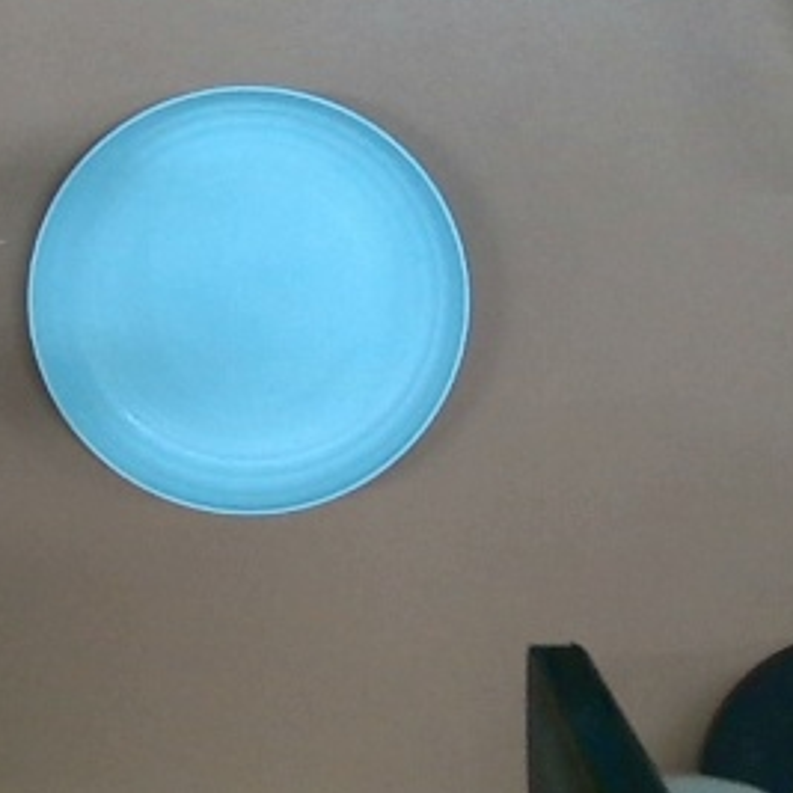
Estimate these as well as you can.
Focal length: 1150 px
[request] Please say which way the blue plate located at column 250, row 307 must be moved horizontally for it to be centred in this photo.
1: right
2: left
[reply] 1
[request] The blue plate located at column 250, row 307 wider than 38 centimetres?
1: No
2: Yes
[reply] 1
